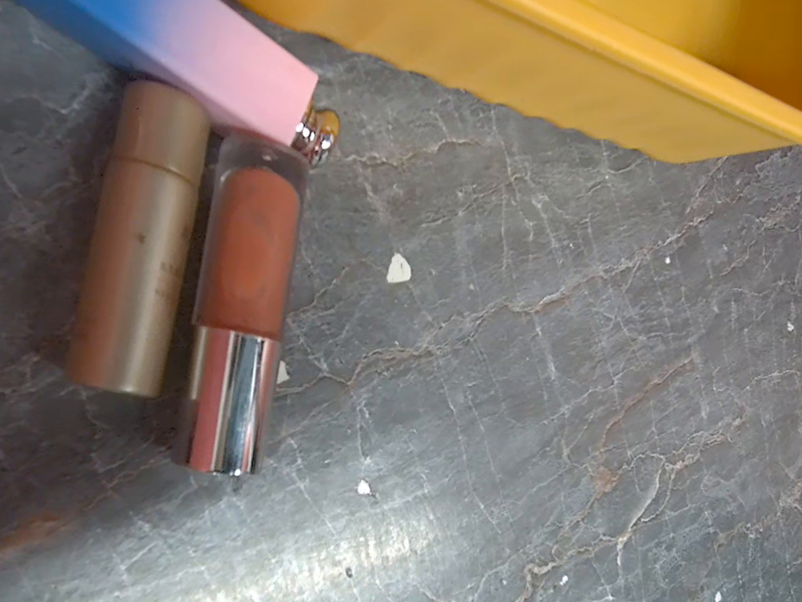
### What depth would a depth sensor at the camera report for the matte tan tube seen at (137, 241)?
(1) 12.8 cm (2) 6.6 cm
1

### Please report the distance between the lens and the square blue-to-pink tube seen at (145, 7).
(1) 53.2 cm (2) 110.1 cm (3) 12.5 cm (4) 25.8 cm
3

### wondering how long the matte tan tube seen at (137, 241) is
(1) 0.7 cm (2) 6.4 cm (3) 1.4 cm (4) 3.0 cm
2

